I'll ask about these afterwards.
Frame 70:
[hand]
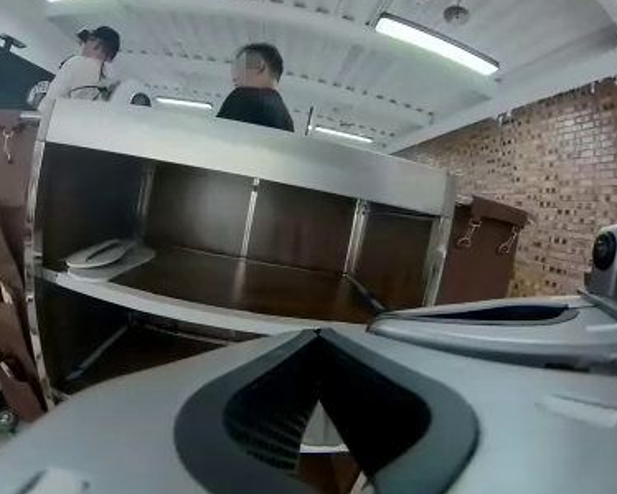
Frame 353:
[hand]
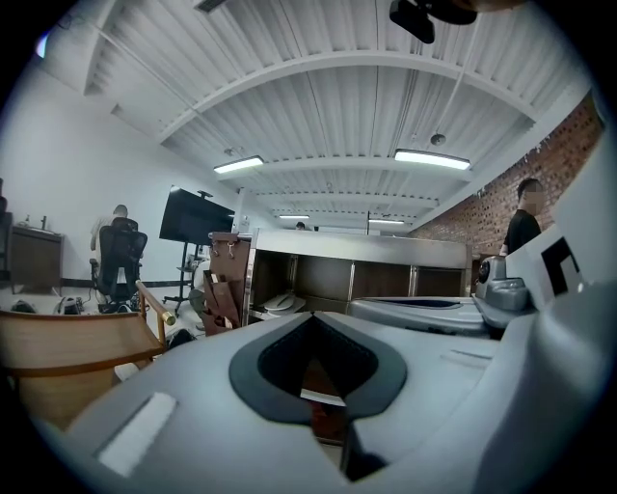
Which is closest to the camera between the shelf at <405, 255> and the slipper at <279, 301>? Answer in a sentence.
Comparing the shelf at <405, 255> with the slipper at <279, 301>, the nearer to the camera is the shelf.
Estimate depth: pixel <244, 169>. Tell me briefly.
The distance from the camera to pixel <244, 169> is 2.98 m.
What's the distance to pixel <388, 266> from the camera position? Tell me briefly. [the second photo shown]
Pixel <388, 266> lies at roughly 0.77 m from the camera.
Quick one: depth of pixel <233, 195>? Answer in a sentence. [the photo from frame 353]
The distance between the camera and pixel <233, 195> comes out to 3.87 m.
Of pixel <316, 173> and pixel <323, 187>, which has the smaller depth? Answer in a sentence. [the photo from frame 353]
Of pixel <316, 173> and pixel <323, 187>, the lower depth value goes to pixel <316, 173>.
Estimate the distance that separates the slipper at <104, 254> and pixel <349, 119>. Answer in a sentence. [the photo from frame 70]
distance from the slipper at <104, 254> to pixel <349, 119> is roughly 4.86 m
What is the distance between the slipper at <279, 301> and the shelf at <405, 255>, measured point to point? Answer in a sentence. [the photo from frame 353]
The distance from the slipper at <279, 301> to the shelf at <405, 255> is 0.48 m.
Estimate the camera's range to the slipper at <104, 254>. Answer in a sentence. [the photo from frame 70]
Measured from the camera, the slipper at <104, 254> is 0.43 m away.
